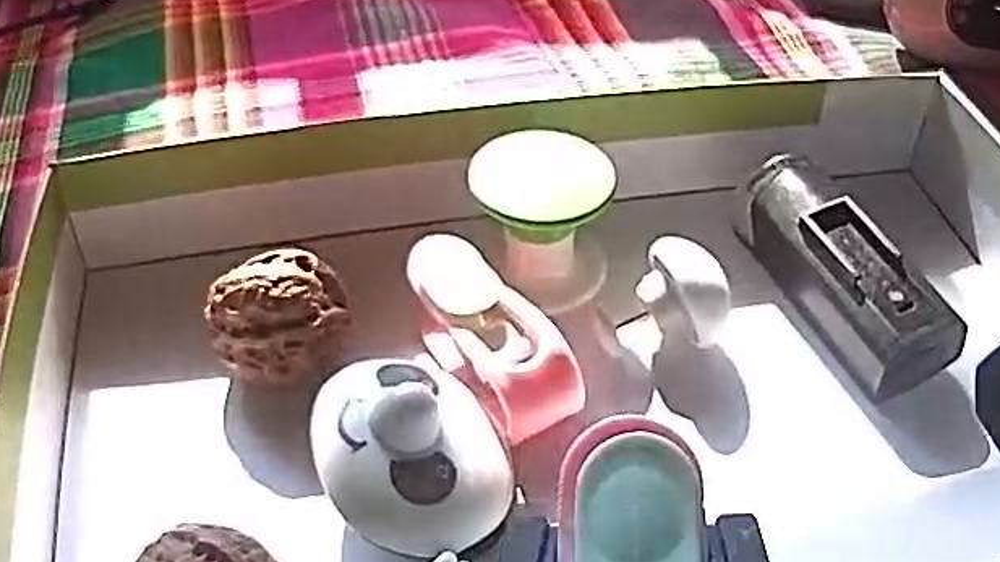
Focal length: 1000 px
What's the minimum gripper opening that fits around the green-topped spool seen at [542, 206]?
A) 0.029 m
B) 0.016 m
A)
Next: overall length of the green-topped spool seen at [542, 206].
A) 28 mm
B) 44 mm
B)
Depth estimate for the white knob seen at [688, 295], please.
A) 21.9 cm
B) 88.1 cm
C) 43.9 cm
A)
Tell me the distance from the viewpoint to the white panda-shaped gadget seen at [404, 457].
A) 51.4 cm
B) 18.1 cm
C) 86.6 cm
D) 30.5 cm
B)
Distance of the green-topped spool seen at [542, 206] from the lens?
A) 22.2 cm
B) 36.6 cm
A)
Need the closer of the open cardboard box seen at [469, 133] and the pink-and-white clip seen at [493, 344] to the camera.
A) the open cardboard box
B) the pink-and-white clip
B)
